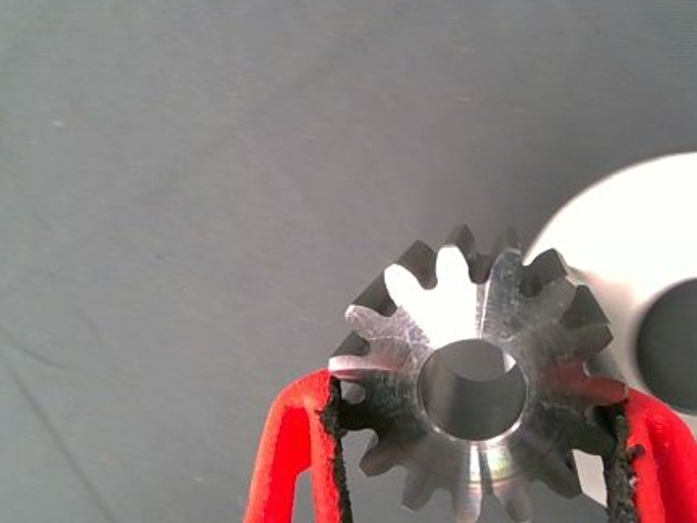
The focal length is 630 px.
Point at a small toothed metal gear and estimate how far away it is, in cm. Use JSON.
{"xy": [474, 436], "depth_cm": 8.9}
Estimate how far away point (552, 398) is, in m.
0.085
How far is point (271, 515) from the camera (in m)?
0.071
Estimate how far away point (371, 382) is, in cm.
8.9
